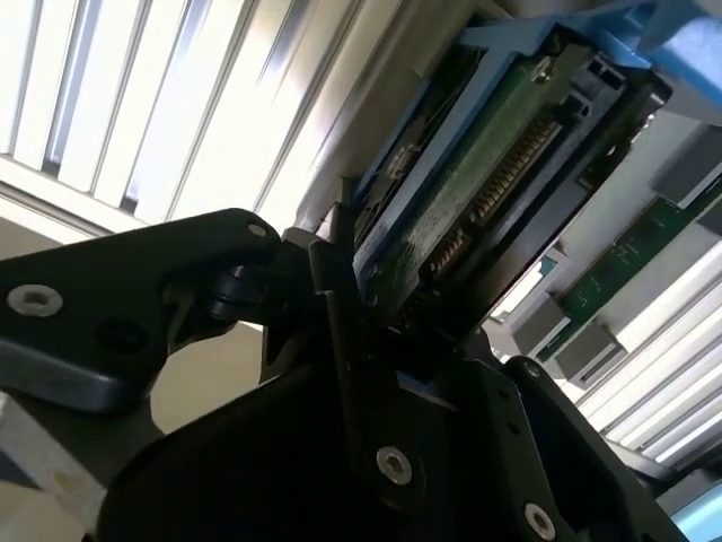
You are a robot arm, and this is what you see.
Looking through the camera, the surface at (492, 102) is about 9.6 cm away.
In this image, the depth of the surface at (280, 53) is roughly 20.1 cm.
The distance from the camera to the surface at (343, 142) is 22.1 cm.
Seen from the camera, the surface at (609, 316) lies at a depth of 26.9 cm.
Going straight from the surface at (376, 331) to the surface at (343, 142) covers 15.1 cm.
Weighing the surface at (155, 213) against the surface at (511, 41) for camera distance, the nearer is the surface at (511, 41).
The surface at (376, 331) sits 9.2 cm from the camera.
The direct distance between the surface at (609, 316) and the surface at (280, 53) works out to 23.6 cm.
